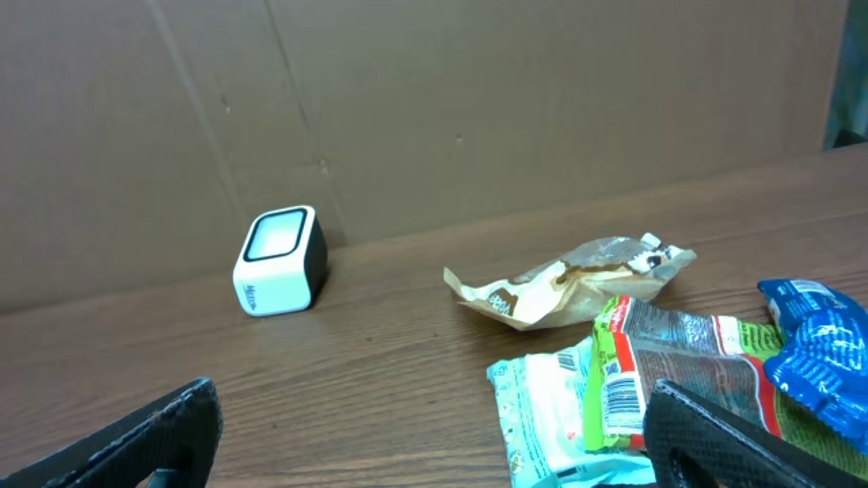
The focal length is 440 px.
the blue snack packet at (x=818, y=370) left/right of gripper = right
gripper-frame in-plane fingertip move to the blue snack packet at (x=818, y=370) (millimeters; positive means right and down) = [185, 71]
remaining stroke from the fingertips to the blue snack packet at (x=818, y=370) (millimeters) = 93
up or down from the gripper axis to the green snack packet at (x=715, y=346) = down
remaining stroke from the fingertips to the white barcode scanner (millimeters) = 368
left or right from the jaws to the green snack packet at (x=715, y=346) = right
